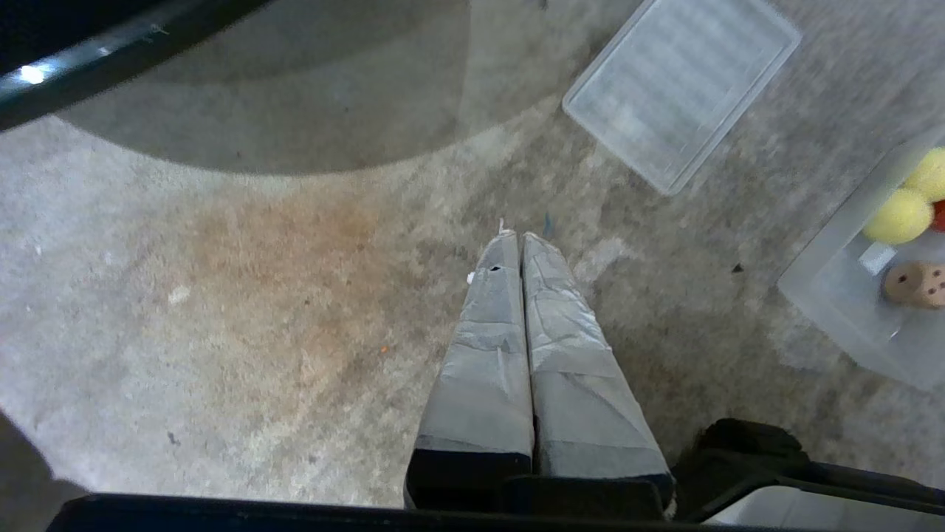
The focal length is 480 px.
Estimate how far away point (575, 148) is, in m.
0.595
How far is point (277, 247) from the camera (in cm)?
58.1
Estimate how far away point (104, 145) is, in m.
0.577
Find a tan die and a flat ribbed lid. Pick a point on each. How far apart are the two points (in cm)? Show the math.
Tan die: pixel (915, 284), depth ≈ 56.1 cm
Flat ribbed lid: pixel (684, 89), depth ≈ 60.0 cm
Difference across the image ≈ 35.6 cm
Depth difference = 60.0 - 56.1 = 3.9 cm
Distance = √(difference across the image² + depth difference²) = √(35.6² + 3.9²) = 35.8 cm
